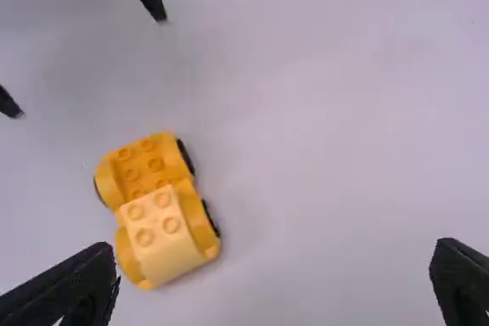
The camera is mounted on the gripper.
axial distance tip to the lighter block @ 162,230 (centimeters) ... 7.5
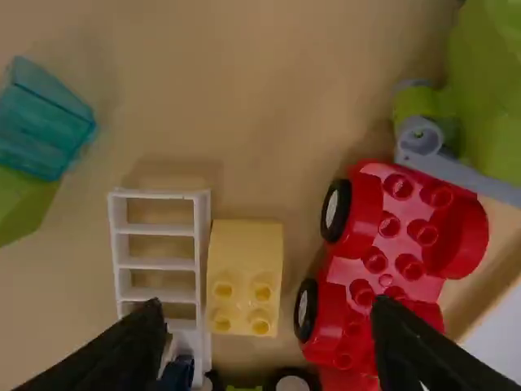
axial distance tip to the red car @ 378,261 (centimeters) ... 3.8
